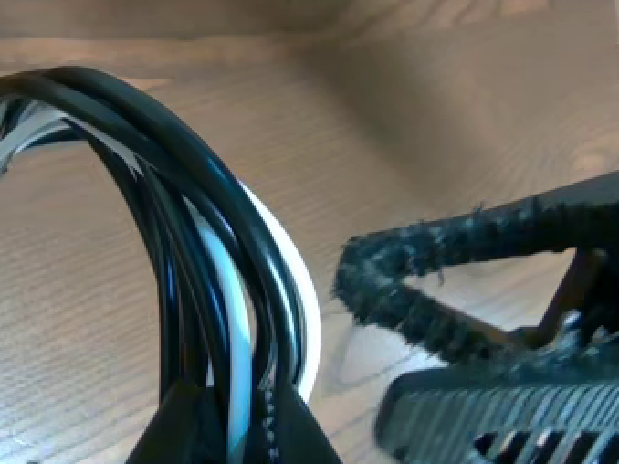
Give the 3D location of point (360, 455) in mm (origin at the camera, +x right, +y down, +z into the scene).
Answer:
(34, 157, 430)

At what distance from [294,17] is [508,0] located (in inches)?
11.13

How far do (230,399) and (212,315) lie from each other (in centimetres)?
1.2

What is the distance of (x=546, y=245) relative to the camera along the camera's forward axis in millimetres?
141

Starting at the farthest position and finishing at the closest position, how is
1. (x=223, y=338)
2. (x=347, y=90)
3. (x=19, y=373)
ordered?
(x=347, y=90) → (x=19, y=373) → (x=223, y=338)

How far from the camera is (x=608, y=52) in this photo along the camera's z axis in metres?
0.73

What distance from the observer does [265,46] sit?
35.3 cm

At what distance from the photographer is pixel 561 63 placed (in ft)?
2.10

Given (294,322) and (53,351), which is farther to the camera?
(53,351)

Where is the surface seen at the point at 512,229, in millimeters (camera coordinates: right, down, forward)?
(45, -1, 139)

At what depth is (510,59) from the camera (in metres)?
0.57

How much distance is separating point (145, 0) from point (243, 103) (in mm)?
80

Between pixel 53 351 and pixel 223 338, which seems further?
pixel 53 351

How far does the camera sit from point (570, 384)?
9.7cm

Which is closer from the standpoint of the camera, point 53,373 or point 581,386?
point 581,386

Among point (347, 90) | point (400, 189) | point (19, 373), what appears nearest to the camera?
point (19, 373)

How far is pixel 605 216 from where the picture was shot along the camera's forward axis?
5.60 inches

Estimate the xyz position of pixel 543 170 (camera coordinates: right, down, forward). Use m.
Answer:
(0.229, -0.061, 0.616)

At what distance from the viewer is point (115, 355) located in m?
0.29

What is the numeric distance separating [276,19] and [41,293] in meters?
0.21

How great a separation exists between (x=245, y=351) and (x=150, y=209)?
0.03m

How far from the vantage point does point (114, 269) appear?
0.943 ft

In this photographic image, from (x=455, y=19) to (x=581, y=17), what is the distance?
0.839ft
